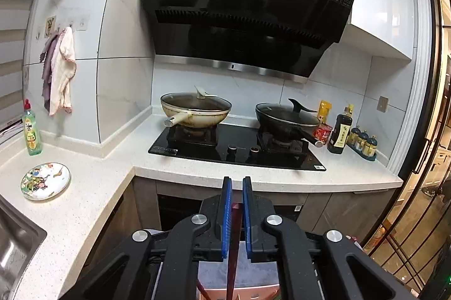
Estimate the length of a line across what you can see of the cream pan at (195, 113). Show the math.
Physical span: about 29.0 cm
Edge pixels: (166, 115), (231, 105)
Apparent span = sqrt((231 - 166)^2 + (115 - 105)^2) = 66 px
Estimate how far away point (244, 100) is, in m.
1.154
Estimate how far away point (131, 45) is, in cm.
68.7
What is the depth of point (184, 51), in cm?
94.3
